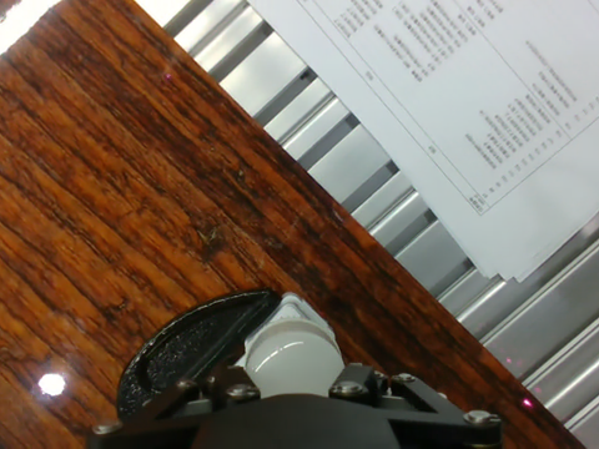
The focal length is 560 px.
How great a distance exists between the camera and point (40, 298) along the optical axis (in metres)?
0.37

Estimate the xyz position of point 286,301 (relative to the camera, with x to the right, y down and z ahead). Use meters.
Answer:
(-0.008, 0.048, 0.353)

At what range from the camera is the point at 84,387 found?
0.38 meters

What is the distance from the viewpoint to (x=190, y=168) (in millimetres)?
363

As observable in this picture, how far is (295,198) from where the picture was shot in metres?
0.36

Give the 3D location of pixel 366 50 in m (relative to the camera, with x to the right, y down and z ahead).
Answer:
(0.042, -0.109, 0.352)

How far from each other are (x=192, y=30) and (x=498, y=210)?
225mm

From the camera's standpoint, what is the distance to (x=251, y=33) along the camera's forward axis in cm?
35.6

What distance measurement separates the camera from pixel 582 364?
0.36 metres

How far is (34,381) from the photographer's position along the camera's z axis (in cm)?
37.8

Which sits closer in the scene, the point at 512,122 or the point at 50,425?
the point at 512,122

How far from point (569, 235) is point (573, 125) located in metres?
0.07

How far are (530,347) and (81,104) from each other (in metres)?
0.33

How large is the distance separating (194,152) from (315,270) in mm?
109

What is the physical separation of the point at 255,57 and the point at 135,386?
223mm

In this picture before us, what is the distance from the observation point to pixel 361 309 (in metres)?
0.37

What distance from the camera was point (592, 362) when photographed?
36.4 cm

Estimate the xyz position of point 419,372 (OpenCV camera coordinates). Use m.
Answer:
(0.078, 0.096, 0.367)

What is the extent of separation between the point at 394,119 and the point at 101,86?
7.39 inches

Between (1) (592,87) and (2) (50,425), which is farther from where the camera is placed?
(2) (50,425)
